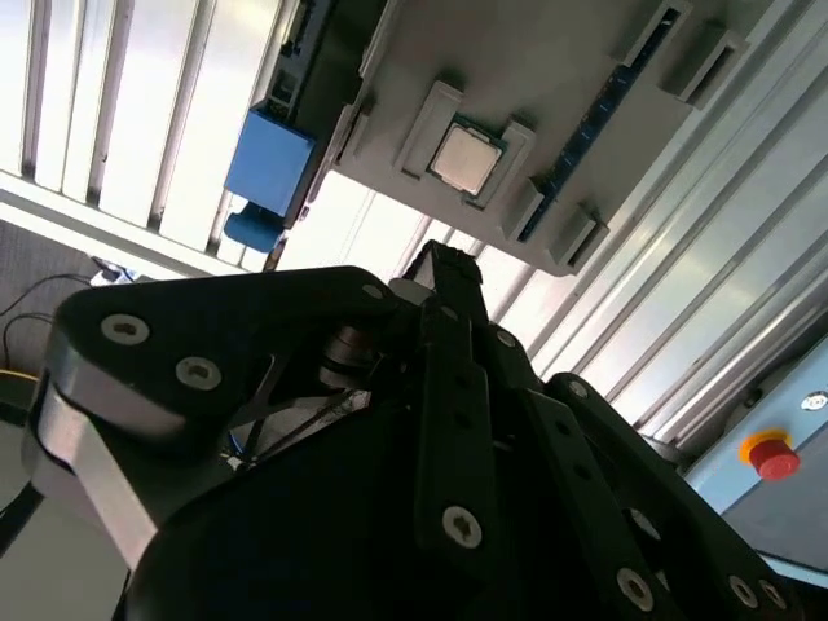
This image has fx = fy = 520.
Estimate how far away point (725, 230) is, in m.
0.33
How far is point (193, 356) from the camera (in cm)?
7.5
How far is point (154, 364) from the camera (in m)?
0.07
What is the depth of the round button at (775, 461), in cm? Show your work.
Real span: about 2.9 cm
Edge pixels: (759, 444), (788, 475)
Span in pixels = sqrt((788 - 759)^2 + (475 - 444)^2) = 42 px
Distance = focal length * real span / span in pixels = 520 * 2.9 / 42 = 35.9 cm
